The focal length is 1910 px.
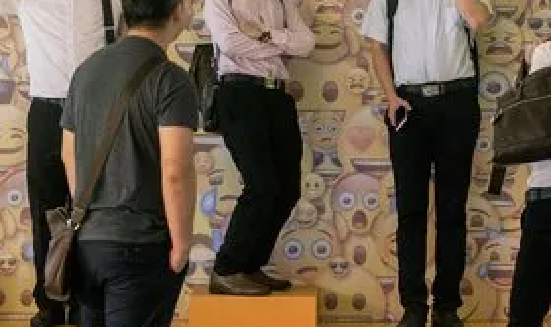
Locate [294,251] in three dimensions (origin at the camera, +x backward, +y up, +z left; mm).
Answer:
(-8788, -402, -86)

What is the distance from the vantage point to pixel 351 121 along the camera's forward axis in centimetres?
875

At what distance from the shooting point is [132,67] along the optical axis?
5502 mm

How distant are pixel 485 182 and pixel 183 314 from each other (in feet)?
4.99

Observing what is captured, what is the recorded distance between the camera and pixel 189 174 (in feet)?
18.0

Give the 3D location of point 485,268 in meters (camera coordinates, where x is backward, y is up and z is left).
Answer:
(-8.85, -0.49, -0.97)

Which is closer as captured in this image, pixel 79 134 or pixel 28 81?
pixel 79 134

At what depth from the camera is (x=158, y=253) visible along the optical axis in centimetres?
552

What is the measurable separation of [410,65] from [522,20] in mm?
712

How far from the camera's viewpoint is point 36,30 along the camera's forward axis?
327 inches

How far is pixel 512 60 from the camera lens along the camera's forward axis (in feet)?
28.8

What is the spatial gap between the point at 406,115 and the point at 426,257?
0.65 meters

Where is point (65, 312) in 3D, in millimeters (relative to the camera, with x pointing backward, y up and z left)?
(-8476, -659, 930)

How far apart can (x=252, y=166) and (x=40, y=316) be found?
1.16m

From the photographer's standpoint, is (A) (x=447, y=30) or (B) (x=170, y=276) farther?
(A) (x=447, y=30)

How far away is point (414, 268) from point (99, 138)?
3.11 m

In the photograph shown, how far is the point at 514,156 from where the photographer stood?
6309mm

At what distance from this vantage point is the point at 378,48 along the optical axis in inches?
332

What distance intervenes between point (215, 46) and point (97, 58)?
2754 millimetres

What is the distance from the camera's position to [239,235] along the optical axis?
8.32 meters
